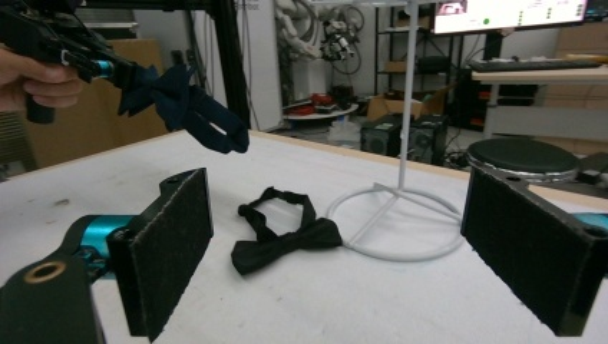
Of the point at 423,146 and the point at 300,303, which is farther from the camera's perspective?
the point at 423,146

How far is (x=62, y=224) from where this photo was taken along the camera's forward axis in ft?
1.183

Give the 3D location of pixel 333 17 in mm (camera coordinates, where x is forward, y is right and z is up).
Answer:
(3095, 289, 1530)

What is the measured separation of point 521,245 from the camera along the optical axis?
73 mm

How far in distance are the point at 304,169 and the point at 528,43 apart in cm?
269.7

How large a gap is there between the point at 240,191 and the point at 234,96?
3.824 ft

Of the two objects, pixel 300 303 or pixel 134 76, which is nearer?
pixel 300 303

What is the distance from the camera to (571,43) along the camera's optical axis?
183.5 cm

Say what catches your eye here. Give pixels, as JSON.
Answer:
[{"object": "black bow tie", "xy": [283, 240]}]

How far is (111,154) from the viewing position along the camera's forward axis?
59.3 centimetres

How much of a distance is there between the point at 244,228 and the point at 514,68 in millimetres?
1410

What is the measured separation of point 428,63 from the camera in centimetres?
271.7

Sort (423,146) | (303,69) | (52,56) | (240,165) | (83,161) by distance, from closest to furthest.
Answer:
(52,56) → (240,165) → (83,161) → (423,146) → (303,69)

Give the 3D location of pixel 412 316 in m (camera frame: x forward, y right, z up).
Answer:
(0.212, 0.074, -0.099)

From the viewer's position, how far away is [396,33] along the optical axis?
3.033 meters

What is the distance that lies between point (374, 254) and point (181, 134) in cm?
56.7

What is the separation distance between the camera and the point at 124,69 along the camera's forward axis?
0.924 ft

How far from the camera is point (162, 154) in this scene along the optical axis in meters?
0.572
